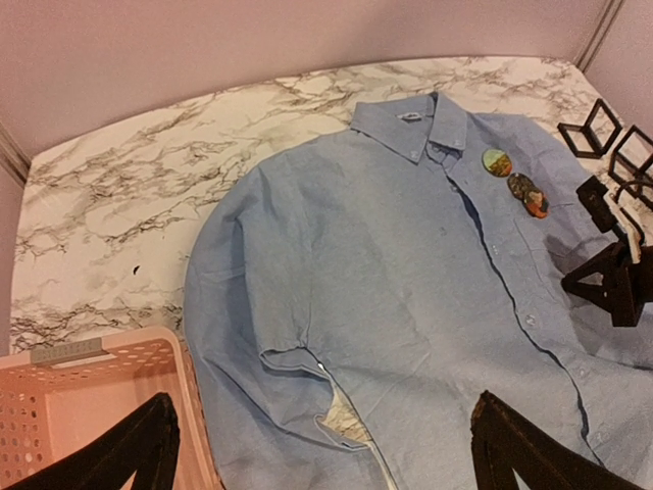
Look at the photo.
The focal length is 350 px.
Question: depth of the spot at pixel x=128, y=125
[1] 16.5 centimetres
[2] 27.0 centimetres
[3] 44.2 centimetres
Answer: [3]

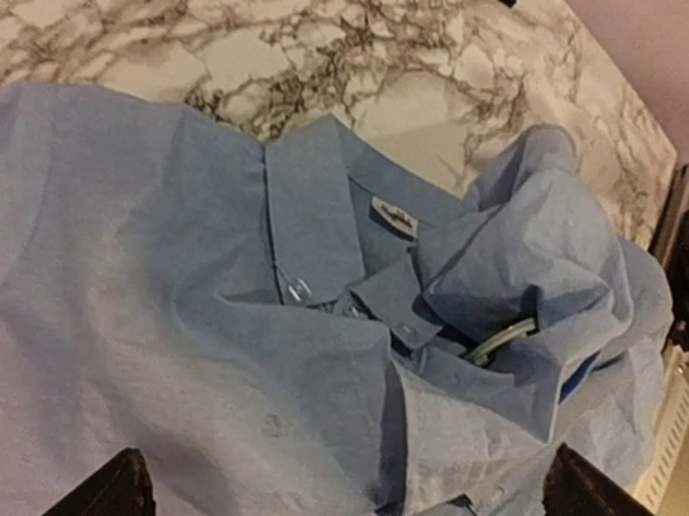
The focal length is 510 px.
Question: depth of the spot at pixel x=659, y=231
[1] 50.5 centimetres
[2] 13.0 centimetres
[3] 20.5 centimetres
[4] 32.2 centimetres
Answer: [1]

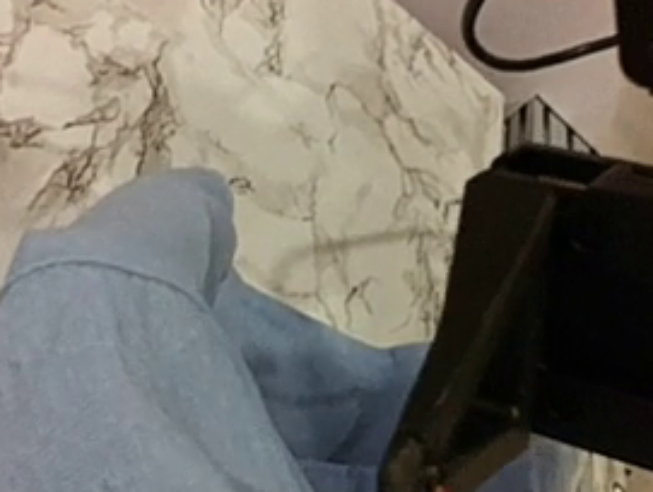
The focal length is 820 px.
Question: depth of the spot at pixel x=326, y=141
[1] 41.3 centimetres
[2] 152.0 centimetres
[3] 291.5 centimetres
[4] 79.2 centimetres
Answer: [1]

